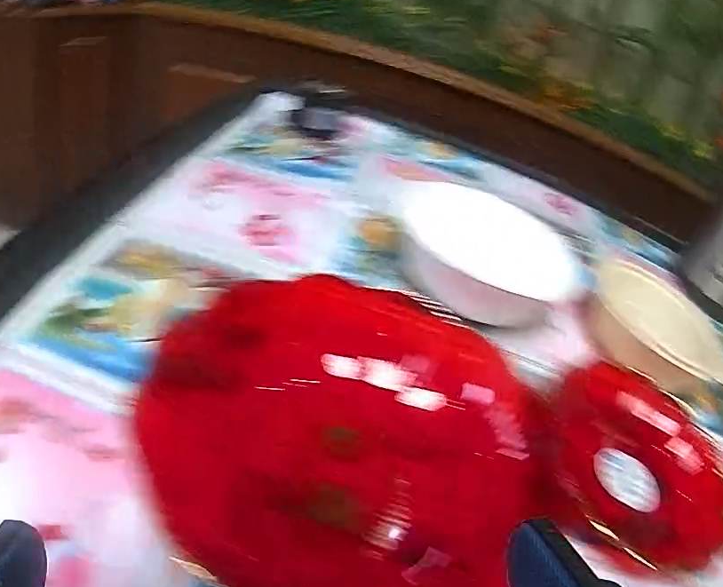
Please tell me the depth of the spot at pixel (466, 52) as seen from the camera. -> 1297 millimeters, roughly.
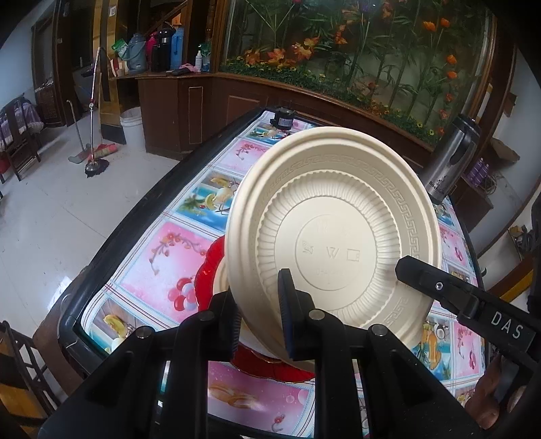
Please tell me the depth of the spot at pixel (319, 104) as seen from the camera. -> 1131 millimeters, roughly.
